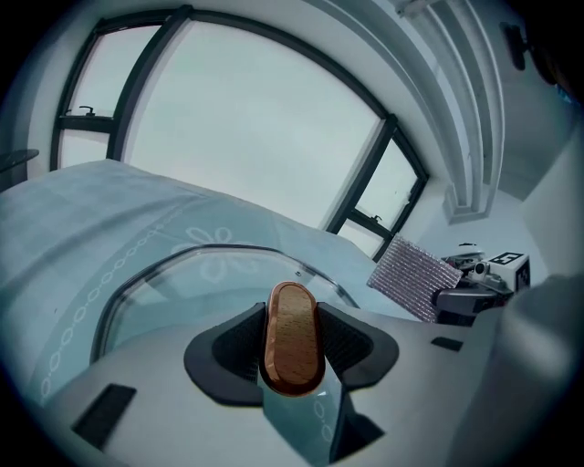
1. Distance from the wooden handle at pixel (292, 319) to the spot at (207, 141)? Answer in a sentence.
The real-world distance between the spot at (207, 141) and the wooden handle at pixel (292, 319) is approximately 0.958 m.
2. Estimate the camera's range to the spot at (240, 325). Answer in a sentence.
The spot at (240, 325) appears at a camera distance of 0.066 m.
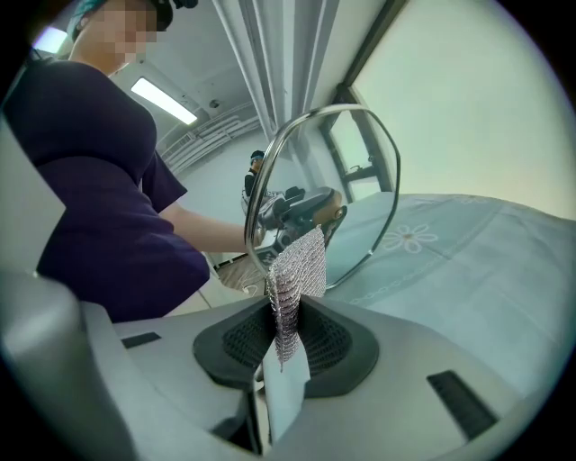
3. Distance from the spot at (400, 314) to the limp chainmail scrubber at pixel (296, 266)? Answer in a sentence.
The real-world distance between the limp chainmail scrubber at pixel (296, 266) and the spot at (400, 314) is approximately 0.194 m.
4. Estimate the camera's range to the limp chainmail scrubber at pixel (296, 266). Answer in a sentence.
The limp chainmail scrubber at pixel (296, 266) appears at a camera distance of 0.093 m.
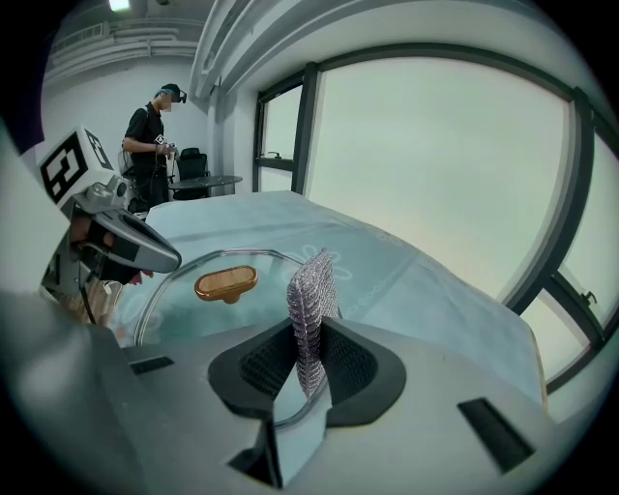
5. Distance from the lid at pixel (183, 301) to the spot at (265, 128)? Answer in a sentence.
The real-world distance between the spot at (265, 128) and the lid at pixel (183, 301) is approximately 2.050 m.
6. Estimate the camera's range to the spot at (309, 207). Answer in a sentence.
The spot at (309, 207) appears at a camera distance of 0.653 m.
